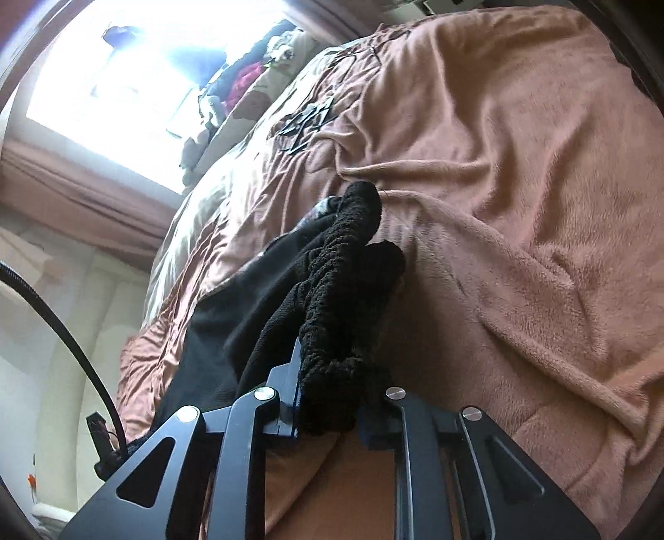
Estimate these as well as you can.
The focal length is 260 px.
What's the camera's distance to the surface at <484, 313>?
I'd estimate 5 inches.
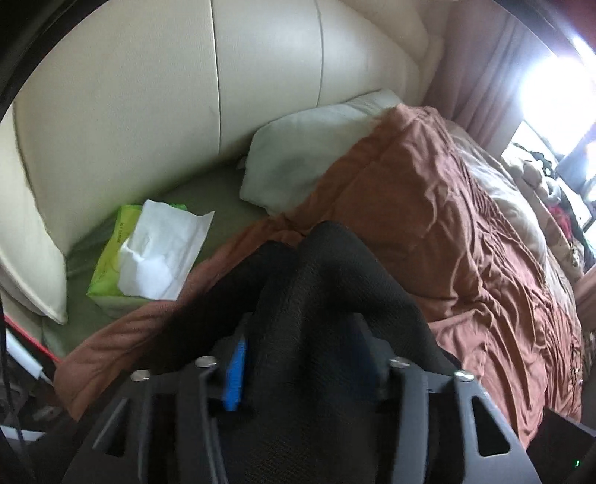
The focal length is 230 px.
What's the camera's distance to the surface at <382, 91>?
I'd estimate 20 inches.
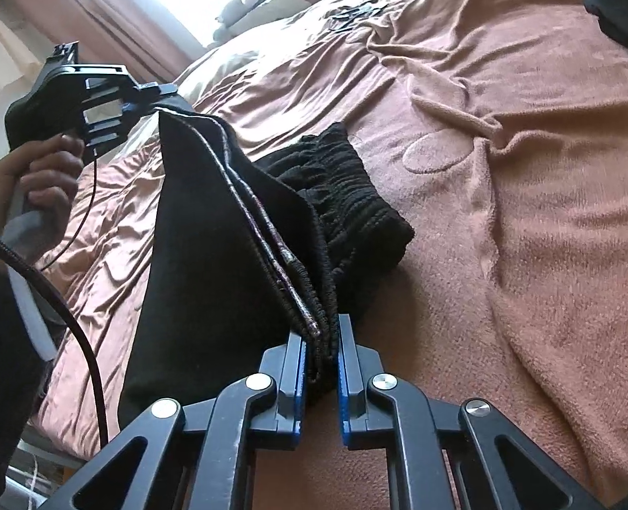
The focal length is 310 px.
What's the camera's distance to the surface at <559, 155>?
I'd estimate 6 inches.
